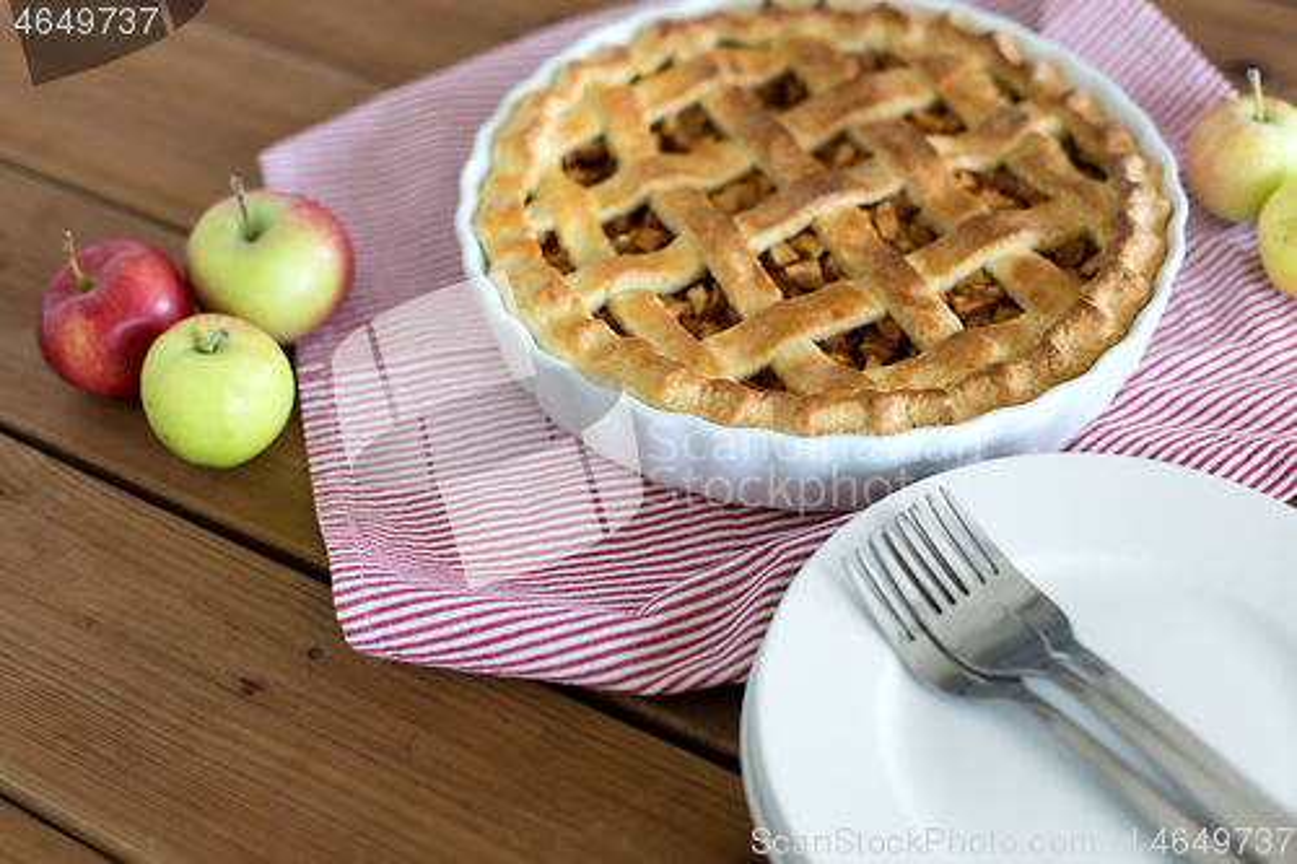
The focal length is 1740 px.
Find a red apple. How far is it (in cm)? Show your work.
Location: (271, 260)
Opposite edges: (190, 234), (348, 289)
Apparent size = √((348 - 190)² + (289 - 234)²) = 167 px
Actual size ≈ 6.5 cm
Distance from the camera = focal length × actual size / apparent size = 1740 × 6.5 / 167 = 67.7 cm
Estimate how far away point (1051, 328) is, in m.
0.619
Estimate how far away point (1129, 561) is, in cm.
55.4
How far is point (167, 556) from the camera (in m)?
0.610
